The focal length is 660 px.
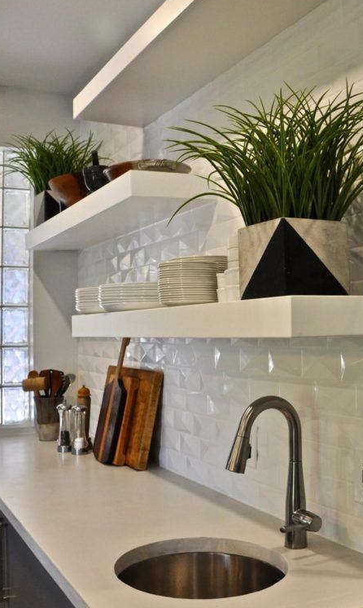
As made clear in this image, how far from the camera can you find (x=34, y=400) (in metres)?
3.12

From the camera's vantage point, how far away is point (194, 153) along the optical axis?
231 cm

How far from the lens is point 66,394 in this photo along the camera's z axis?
11.2 feet

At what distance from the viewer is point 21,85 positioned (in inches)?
130

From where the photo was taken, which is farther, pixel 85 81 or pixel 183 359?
pixel 85 81

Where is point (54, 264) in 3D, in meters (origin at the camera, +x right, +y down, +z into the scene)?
(-0.66, -0.21, 3.41)

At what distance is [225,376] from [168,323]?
391mm

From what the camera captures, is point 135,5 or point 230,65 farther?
point 135,5

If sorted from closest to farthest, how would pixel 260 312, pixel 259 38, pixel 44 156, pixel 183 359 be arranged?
pixel 260 312 < pixel 259 38 < pixel 183 359 < pixel 44 156

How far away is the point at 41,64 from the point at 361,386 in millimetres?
2275

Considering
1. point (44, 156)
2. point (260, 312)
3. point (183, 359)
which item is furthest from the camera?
point (44, 156)

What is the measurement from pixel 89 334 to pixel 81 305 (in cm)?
12

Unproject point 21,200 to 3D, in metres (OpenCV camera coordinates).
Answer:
(-0.83, -0.54, 3.40)

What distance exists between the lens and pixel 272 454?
1817mm

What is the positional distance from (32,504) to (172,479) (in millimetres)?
526

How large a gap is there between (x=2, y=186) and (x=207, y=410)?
1824 mm

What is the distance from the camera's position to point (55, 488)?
7.10ft

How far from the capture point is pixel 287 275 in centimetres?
132

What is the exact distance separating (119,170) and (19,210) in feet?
4.66

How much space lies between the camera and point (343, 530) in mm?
1552

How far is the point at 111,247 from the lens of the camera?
2.99 m

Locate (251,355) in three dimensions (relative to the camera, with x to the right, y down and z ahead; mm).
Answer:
(201, 149, 1921)

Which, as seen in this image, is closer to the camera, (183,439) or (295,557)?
(295,557)
